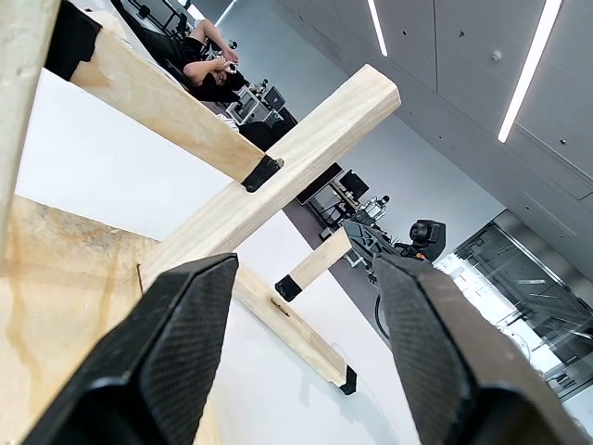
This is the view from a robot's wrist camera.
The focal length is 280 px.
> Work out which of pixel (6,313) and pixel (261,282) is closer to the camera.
pixel (6,313)
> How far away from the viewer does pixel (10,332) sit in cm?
11.9
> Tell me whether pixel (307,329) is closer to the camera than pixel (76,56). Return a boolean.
false
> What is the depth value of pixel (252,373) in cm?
24.0
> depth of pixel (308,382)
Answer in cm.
28.9
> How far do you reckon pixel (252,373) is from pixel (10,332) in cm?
16.3
